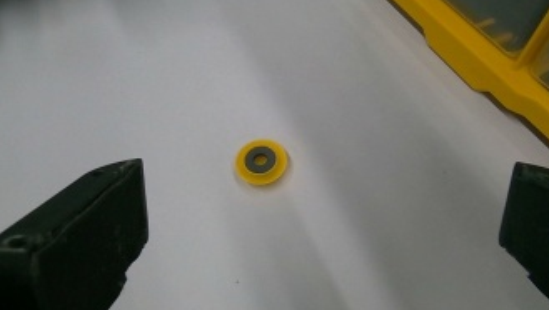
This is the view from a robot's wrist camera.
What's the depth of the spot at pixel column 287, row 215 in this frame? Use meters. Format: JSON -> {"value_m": 0.196}
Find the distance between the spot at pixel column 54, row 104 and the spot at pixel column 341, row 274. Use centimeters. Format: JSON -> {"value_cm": 22.4}
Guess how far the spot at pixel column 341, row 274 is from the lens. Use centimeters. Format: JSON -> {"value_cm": 17.8}
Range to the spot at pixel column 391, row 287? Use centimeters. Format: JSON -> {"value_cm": 17.2}
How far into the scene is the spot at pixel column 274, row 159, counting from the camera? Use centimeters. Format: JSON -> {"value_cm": 20.9}
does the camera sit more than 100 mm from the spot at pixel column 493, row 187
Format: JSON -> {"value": true}
